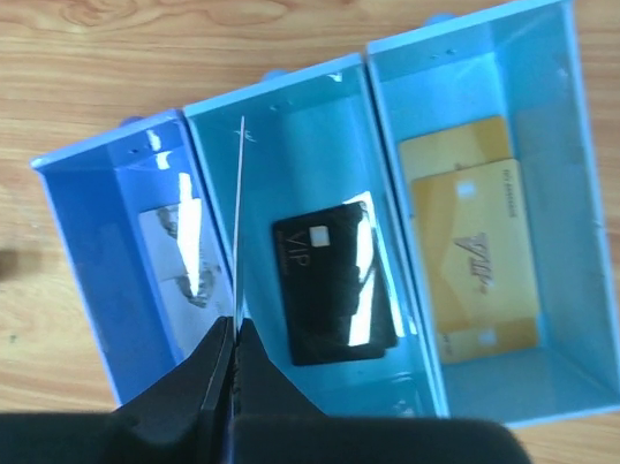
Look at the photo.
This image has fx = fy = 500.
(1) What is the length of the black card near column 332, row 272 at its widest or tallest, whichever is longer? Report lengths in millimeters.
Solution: 88 millimeters, roughly.
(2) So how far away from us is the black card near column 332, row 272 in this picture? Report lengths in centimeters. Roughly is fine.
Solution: Around 28 centimeters.
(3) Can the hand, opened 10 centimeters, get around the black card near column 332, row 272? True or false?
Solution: True
